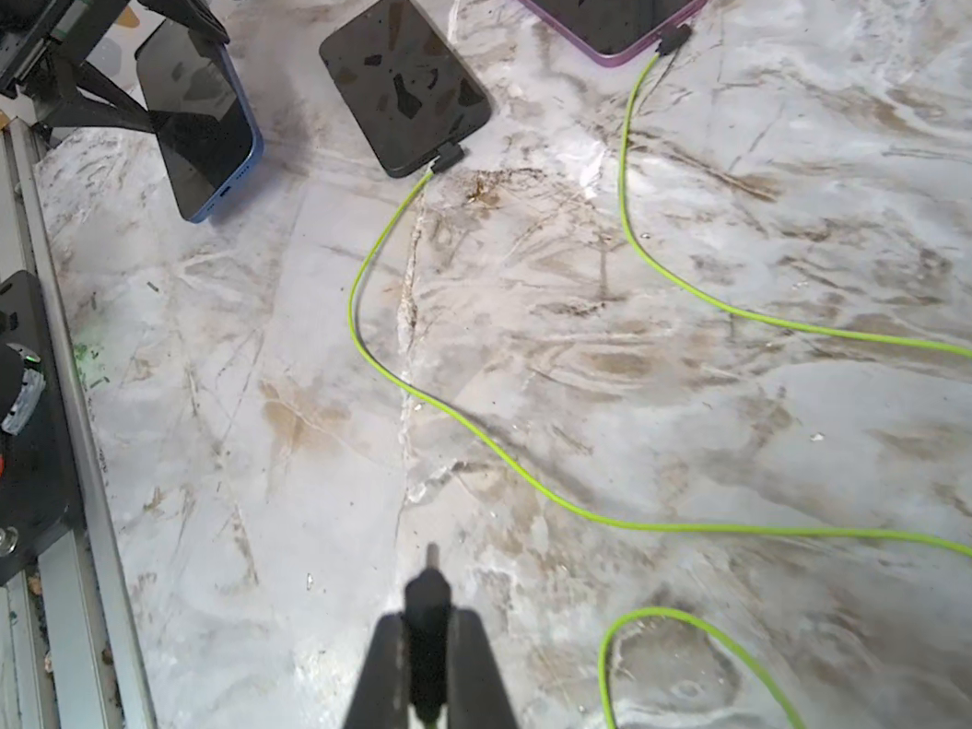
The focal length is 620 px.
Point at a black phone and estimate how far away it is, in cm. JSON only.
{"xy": [415, 98], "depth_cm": 37.6}
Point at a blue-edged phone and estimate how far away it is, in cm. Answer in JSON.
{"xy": [193, 94], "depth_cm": 40.0}
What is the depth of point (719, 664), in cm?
19.7
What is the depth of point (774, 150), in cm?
28.1
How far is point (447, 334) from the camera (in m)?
0.294
